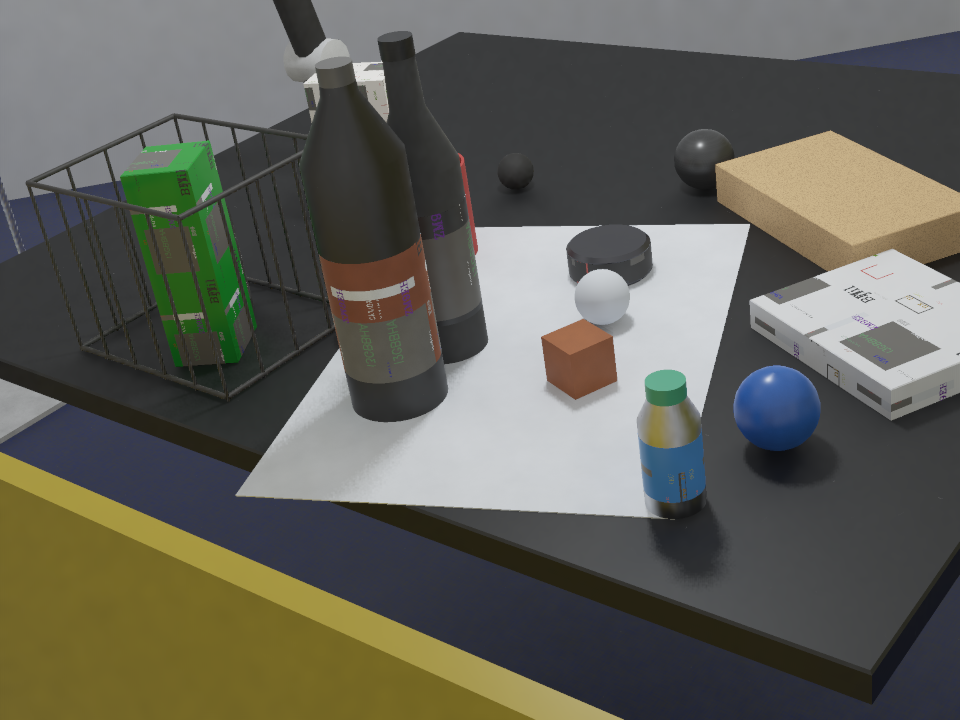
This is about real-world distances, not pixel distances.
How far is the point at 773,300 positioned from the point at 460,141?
663 millimetres

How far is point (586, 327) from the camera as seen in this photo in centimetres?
120.1

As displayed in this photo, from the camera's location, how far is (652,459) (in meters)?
1.000

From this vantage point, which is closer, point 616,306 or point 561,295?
point 616,306

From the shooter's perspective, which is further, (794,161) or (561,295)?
(794,161)

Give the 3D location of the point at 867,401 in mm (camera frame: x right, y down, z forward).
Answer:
(316, 34, 1113)

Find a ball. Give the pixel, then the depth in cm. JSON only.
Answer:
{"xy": [602, 297], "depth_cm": 126.2}

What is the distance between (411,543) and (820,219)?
1.010m

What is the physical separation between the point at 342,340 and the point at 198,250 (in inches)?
7.62

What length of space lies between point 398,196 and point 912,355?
1.439 feet

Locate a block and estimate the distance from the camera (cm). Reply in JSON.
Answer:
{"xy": [579, 358], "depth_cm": 117.0}

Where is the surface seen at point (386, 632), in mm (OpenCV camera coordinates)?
(-47, 138, 692)

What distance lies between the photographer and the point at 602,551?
1000 millimetres

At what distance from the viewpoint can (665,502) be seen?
1.014m

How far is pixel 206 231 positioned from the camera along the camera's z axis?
1.271m

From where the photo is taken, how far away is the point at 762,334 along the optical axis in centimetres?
123.6

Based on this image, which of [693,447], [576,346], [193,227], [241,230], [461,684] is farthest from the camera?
[241,230]

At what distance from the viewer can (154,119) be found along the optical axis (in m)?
3.684

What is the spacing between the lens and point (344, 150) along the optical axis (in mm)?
1082
